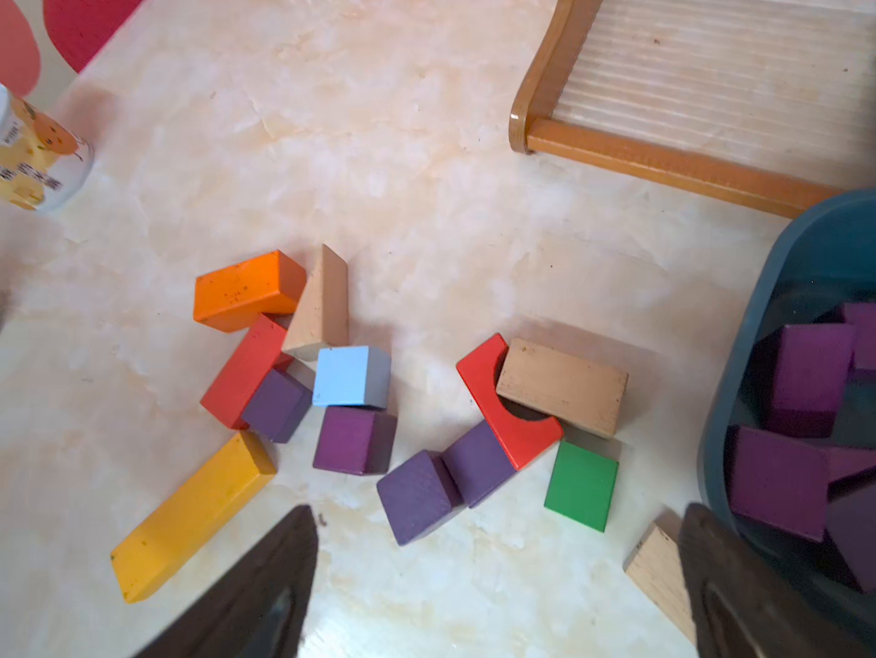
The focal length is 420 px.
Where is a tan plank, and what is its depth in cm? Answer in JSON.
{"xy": [572, 388], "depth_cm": 20.5}
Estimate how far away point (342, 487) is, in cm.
23.8
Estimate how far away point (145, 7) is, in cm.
44.8
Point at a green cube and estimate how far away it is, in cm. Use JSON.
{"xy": [580, 485], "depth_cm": 20.3}
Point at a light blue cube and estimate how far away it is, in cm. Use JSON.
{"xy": [354, 370], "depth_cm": 22.9}
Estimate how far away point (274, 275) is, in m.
0.260
